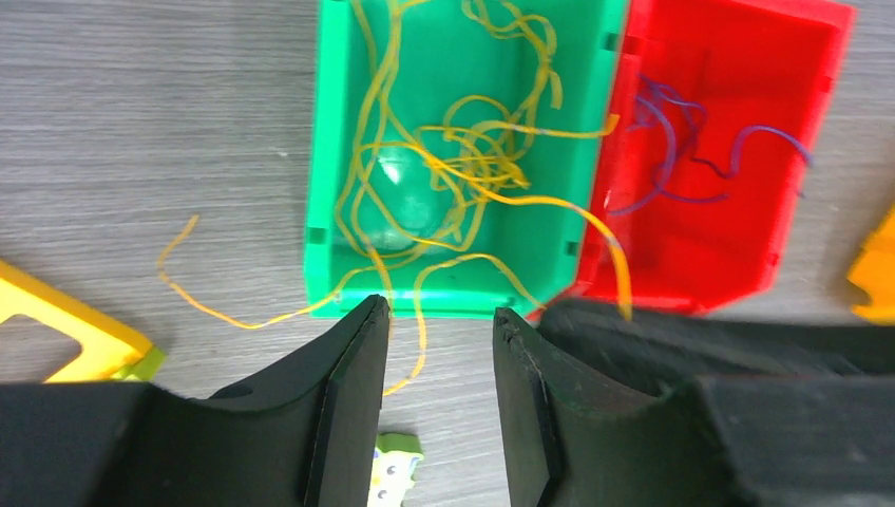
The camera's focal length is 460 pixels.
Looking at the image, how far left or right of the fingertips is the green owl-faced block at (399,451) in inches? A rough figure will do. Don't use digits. Left: one inch
